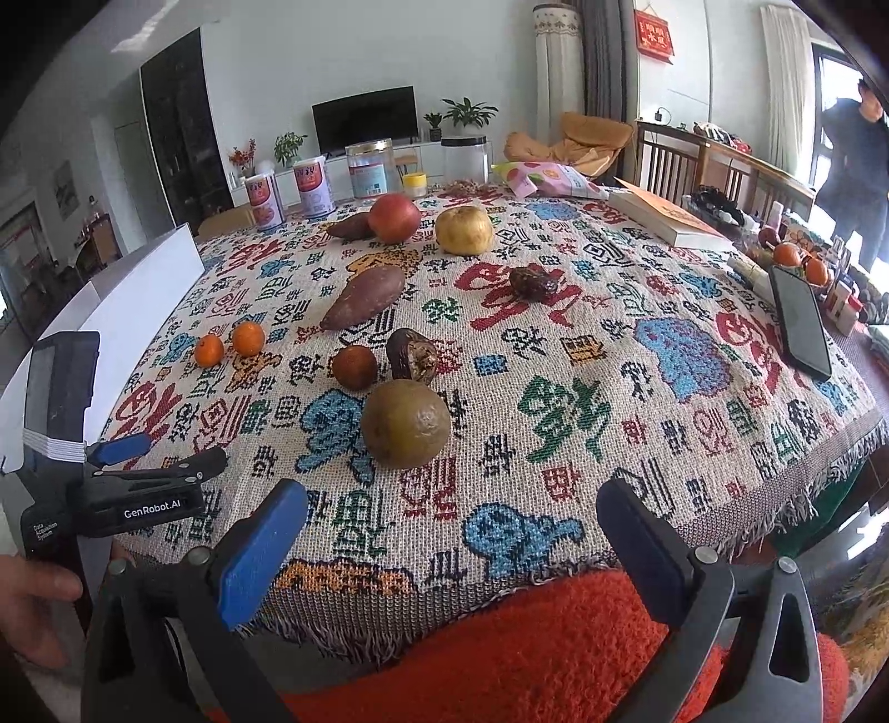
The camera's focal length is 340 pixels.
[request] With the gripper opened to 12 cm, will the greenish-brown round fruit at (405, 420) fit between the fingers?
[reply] Yes.
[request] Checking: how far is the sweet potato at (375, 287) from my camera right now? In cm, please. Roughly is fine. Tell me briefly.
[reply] It's roughly 29 cm from the lens.
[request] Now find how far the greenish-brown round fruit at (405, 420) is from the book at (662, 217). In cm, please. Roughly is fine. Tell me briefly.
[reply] It comes to 51 cm.
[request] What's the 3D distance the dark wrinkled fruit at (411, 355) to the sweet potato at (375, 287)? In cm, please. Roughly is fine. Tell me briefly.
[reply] My estimate is 11 cm.
